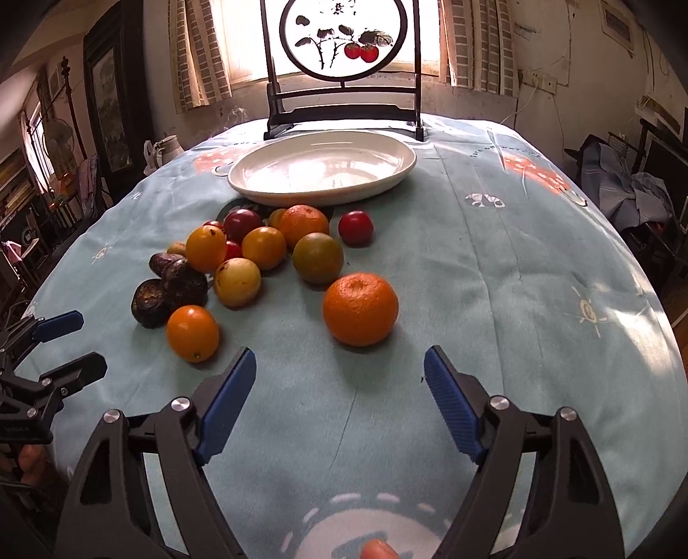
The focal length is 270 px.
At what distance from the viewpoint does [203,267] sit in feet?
0.60

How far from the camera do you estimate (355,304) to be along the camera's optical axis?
0.479 ft

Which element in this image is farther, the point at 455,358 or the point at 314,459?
the point at 455,358

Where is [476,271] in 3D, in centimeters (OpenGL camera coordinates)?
(10.9, 0.7, -19.3)

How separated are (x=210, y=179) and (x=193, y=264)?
28.5 centimetres

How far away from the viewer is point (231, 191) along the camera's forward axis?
345 millimetres

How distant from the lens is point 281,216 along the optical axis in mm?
246

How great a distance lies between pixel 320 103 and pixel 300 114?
65.7 centimetres

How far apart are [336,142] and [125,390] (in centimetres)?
44.9

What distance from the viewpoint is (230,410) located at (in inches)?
3.21

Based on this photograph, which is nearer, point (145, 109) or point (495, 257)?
point (495, 257)

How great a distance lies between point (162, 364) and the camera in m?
0.16

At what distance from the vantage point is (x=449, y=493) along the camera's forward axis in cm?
8.6

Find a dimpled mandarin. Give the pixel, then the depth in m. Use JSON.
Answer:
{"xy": [360, 308], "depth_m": 0.144}

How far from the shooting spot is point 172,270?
178 millimetres

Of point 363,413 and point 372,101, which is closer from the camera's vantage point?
point 363,413

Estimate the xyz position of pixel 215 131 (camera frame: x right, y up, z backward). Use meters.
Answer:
(-0.637, 0.759, -1.081)

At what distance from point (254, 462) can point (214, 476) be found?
0.084ft
